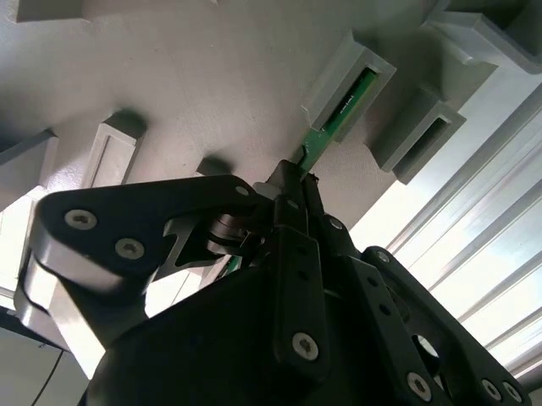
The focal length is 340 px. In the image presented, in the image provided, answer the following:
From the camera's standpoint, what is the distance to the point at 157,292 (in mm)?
232

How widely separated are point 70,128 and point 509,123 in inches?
8.41

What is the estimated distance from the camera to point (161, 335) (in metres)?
0.062

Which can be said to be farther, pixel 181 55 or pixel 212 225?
pixel 181 55

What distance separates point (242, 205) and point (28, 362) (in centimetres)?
158.8

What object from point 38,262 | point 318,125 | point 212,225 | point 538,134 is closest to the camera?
point 38,262

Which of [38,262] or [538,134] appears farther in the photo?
[538,134]

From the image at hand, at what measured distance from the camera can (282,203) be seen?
0.396 ft

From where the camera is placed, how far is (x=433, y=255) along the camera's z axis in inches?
8.02

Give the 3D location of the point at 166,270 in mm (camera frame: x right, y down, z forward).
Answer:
(-31, 21, 100)

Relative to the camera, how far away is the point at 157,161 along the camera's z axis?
170 millimetres

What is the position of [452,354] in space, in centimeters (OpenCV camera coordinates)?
(5.1, 4.3, 9.3)

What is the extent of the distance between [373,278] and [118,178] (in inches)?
5.22

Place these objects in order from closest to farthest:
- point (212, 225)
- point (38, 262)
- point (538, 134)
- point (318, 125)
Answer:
point (38, 262) < point (212, 225) < point (318, 125) < point (538, 134)

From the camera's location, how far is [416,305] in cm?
10.7

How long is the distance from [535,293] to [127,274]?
25.4 centimetres

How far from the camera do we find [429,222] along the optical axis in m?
0.192

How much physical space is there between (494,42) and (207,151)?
0.122 metres

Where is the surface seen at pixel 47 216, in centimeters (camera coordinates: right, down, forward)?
(-4.8, 0.3, 7.1)

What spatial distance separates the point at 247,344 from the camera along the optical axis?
69 mm

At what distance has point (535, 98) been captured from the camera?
15.3 centimetres

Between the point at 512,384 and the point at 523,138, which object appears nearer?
the point at 512,384

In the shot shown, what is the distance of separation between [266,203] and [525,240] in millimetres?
168
